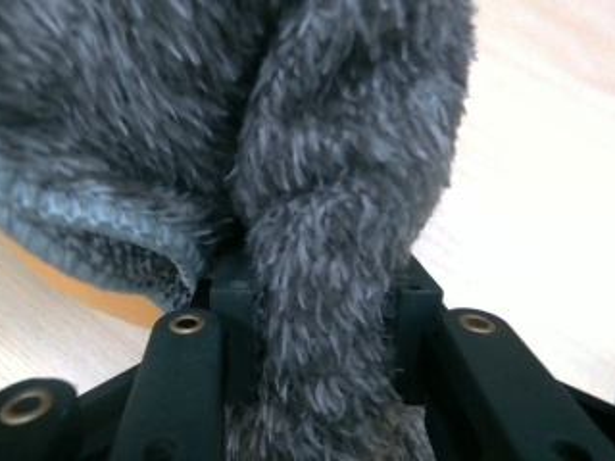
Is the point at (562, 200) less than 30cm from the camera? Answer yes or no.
Yes.
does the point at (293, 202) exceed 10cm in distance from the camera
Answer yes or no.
No.
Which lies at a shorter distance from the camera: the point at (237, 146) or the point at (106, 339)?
The point at (237, 146).
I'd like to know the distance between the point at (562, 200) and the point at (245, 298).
About 17.6cm.
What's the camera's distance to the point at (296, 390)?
About 7.5cm.
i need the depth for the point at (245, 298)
About 7.6cm.
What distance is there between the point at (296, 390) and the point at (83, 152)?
About 5.9cm.
